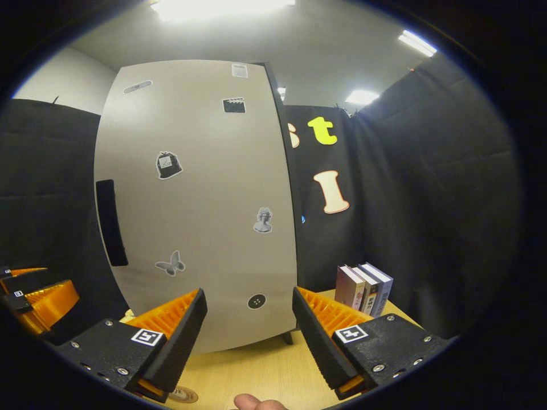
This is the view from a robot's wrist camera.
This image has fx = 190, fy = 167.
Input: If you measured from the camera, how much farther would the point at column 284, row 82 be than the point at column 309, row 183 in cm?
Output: 120.2 cm.
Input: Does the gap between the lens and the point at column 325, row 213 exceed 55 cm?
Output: Yes.
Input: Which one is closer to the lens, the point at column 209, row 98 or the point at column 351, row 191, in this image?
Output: The point at column 209, row 98.
